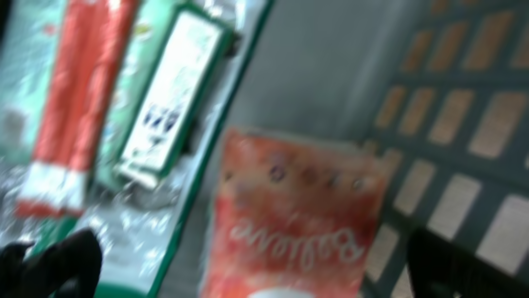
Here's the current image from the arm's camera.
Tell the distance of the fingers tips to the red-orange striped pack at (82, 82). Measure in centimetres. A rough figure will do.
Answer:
12
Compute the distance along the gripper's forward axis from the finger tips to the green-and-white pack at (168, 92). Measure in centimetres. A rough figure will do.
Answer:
8
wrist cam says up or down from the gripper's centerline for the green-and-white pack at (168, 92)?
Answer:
up
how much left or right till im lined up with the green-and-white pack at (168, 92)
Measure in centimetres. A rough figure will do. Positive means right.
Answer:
-5
